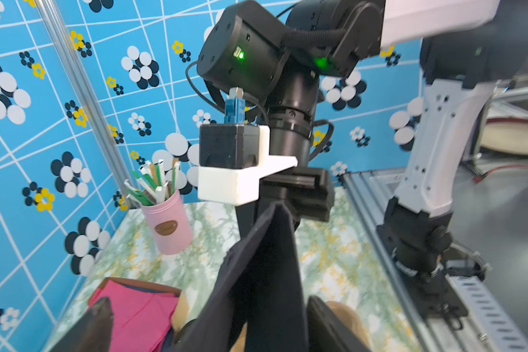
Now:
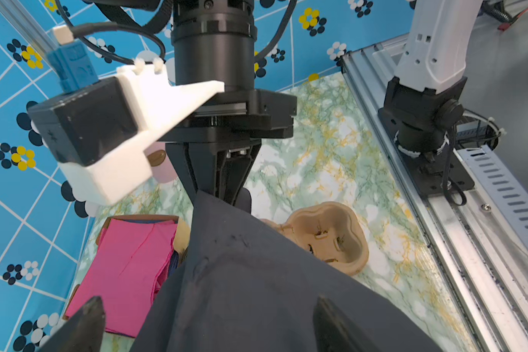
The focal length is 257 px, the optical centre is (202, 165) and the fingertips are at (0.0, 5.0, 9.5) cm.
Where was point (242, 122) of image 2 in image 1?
[299, 194]
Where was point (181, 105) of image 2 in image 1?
[272, 165]
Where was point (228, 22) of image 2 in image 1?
[302, 128]
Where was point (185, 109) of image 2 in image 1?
[275, 168]
